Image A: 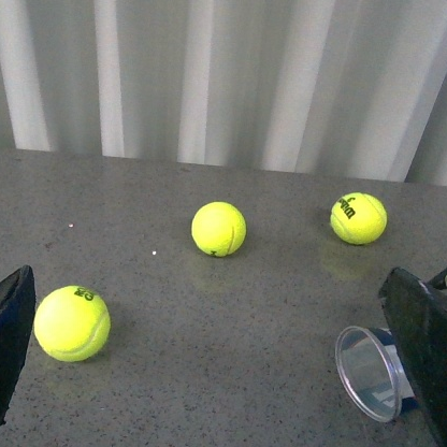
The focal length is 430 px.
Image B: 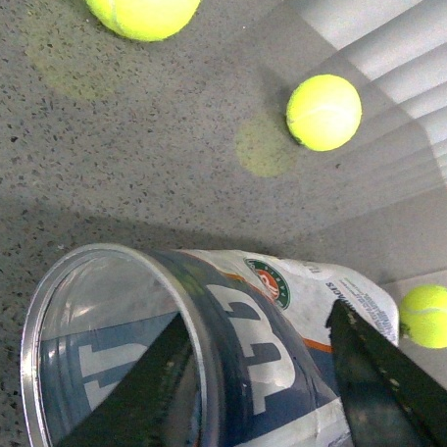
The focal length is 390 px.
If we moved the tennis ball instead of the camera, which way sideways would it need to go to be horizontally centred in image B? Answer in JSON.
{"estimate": "left"}

